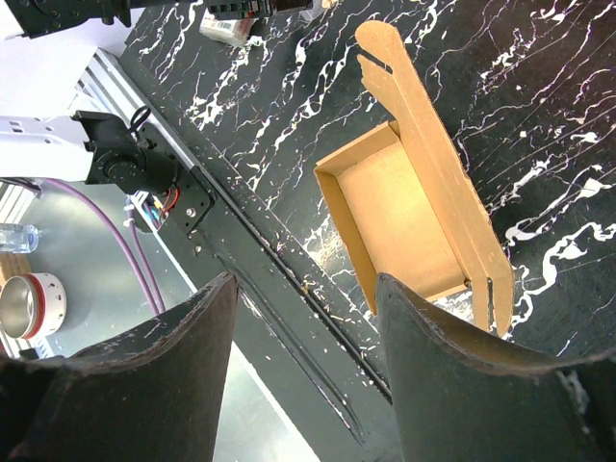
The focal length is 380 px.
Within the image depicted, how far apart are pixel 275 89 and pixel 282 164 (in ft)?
0.345

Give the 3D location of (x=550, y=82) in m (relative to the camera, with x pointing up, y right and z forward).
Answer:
(0.151, 0.235, 0.368)

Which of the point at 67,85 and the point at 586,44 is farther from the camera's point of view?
the point at 67,85

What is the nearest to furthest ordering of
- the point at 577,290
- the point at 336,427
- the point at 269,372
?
the point at 577,290
the point at 336,427
the point at 269,372

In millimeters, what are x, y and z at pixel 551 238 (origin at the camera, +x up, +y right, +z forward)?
(-3, 232, 361)

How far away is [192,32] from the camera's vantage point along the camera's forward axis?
58.1 cm

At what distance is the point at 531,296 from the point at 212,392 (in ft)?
1.162

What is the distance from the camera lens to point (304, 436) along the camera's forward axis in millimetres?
460

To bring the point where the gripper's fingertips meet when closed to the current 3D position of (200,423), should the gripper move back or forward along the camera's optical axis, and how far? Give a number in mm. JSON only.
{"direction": "back", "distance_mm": 51}

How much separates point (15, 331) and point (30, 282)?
0.311 feet

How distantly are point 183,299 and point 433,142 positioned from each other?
43.3 centimetres

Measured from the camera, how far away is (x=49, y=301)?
2.129 feet

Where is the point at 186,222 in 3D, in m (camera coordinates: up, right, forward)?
(0.018, -0.185, 0.555)

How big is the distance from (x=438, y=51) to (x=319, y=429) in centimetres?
46.1

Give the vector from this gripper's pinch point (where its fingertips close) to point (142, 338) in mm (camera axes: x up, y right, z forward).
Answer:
(-4, -36, -66)

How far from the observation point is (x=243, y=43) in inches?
20.96

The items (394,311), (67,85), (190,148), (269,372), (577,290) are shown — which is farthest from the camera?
(67,85)

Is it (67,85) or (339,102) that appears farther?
(67,85)

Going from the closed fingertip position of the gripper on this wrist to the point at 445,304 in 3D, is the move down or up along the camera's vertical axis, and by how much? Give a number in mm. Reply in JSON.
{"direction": "down", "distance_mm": 55}

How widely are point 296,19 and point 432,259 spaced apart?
36.0 cm

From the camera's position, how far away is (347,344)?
17.73 inches

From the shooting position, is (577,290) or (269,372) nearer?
(577,290)

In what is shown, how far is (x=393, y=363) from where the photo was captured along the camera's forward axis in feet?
0.390

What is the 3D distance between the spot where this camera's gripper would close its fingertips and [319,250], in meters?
0.319

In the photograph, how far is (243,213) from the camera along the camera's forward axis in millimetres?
523

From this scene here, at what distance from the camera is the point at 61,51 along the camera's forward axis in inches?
25.04

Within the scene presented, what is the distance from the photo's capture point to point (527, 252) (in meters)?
0.369
